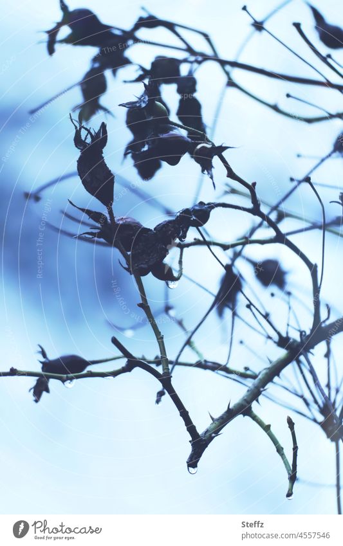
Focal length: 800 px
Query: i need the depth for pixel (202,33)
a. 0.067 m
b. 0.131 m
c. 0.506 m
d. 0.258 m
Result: d
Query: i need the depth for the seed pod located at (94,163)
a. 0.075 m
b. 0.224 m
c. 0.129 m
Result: b
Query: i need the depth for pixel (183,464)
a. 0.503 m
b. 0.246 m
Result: b
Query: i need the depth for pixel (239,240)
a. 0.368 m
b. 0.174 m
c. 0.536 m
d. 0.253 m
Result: d
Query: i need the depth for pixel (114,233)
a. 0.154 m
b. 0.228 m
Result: b
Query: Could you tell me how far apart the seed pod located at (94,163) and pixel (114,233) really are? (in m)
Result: 0.020 m
